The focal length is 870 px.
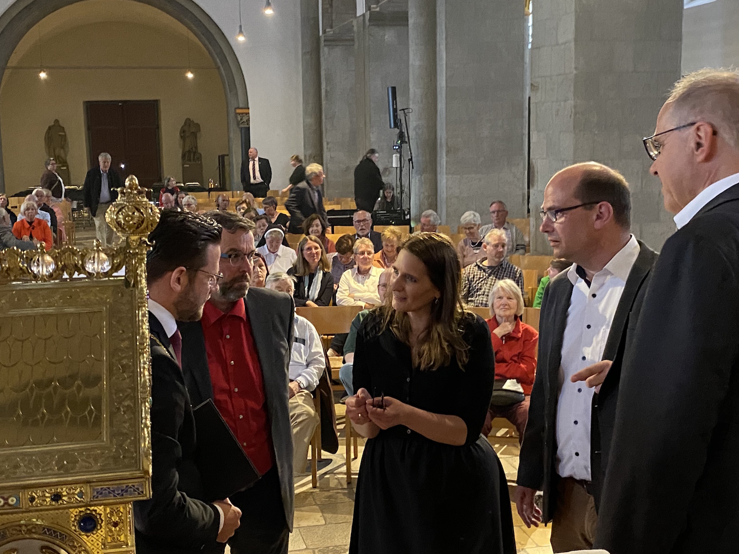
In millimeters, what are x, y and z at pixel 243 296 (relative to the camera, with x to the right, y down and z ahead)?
(-393, 61, 2706)

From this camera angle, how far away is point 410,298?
2.53m

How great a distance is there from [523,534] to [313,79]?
16540 millimetres

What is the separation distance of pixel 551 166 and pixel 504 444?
3.29m

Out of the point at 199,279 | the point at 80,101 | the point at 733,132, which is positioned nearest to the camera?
the point at 733,132

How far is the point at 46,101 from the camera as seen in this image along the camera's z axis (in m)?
25.9

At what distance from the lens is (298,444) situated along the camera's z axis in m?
4.46

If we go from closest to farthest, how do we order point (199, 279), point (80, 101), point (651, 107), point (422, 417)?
point (199, 279), point (422, 417), point (651, 107), point (80, 101)

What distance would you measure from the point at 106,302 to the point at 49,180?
44.0 ft

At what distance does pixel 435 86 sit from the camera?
11859mm

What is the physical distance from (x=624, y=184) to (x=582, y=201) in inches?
5.9

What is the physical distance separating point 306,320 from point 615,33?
4.19 m

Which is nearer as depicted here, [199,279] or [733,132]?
[733,132]

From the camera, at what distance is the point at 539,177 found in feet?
26.0

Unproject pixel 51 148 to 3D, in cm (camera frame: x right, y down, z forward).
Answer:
(-956, -387, 2585)

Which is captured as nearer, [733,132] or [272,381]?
[733,132]

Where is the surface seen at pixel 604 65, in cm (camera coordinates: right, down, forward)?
(195, -176, 724)

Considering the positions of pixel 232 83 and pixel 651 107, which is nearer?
pixel 651 107

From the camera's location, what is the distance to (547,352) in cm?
264

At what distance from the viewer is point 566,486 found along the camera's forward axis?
2616 millimetres

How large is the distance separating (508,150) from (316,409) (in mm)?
7955

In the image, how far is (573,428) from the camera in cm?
256

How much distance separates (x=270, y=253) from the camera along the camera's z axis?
7866mm
